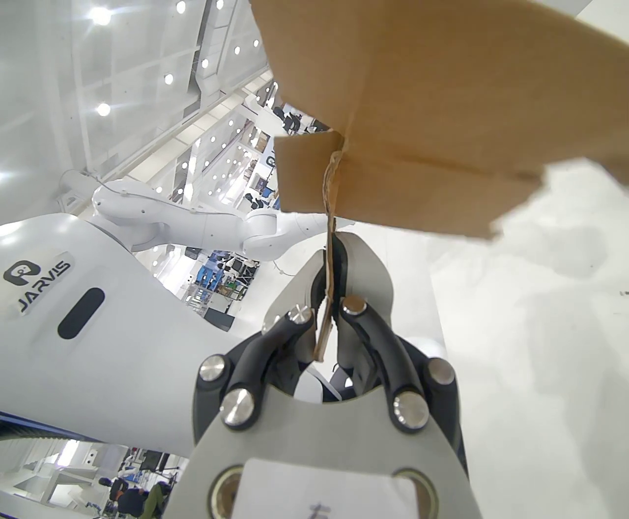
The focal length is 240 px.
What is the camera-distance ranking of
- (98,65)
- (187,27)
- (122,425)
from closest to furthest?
(122,425)
(98,65)
(187,27)

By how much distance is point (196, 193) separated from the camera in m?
6.007

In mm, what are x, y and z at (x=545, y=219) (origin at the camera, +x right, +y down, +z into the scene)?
(289, -41, 307)

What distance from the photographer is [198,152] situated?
582.5cm

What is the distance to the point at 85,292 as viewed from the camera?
270mm

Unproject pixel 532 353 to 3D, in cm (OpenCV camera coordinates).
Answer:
(22.8, 11.5, 25.6)

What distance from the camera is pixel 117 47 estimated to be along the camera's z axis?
3.339 metres

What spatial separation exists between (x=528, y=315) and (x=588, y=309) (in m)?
0.057

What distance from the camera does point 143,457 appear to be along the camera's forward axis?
3.421m

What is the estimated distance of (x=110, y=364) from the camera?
0.895 ft

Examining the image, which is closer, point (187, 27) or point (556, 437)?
point (556, 437)

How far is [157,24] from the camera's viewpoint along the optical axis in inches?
143.57

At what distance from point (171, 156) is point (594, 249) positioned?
6605 mm

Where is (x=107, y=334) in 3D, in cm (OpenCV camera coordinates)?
(-28.5, 10.9, 28.0)

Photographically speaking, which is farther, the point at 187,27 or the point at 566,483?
the point at 187,27

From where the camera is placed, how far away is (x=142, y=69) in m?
3.923

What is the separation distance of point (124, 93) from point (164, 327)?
578.9cm

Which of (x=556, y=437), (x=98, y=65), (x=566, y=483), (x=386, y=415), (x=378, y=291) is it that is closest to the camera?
(x=386, y=415)

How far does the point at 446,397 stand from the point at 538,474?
0.908 feet

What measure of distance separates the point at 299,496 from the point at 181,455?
0.484 m

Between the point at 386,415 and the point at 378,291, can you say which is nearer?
the point at 386,415

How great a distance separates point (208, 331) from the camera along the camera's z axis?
0.417 metres

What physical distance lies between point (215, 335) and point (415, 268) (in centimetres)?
134.9
